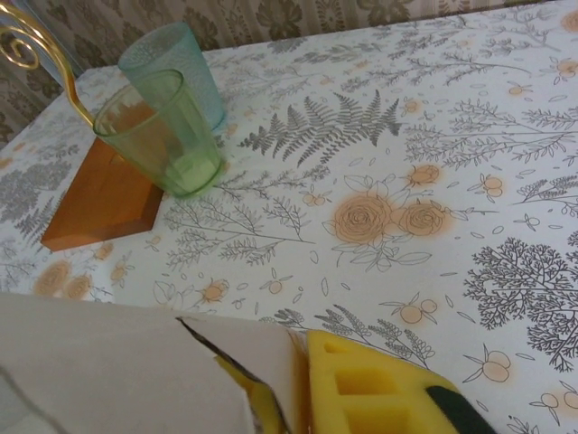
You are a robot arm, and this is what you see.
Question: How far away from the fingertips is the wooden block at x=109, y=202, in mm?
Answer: 307 millimeters from the fingertips.

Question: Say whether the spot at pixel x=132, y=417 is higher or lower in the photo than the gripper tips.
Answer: The spot at pixel x=132, y=417 is lower in the photo.

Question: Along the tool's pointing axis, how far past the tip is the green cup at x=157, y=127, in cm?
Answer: Roughly 19.7 centimeters.

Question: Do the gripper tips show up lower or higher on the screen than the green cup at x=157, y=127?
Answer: In the picture, the gripper tips appear lower than the green cup at x=157, y=127.

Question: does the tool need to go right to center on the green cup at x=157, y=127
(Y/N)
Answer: N.

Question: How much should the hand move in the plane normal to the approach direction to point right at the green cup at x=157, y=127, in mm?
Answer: The in-plane displacement from the gripper axis to the green cup at x=157, y=127 amounts to 99 millimeters left and 22 millimeters up.

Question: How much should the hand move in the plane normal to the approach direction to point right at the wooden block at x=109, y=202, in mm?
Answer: The gripper should go 175 millimeters left and 60 millimeters down.

